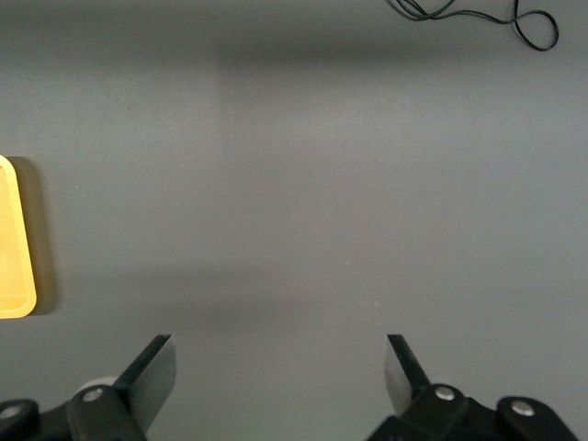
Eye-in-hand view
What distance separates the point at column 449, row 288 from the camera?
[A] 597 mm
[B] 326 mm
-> A
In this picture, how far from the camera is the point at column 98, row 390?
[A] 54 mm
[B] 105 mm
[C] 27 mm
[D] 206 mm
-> B
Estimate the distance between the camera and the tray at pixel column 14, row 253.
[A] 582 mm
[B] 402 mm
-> A
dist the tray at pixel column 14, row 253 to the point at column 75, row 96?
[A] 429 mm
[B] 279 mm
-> B
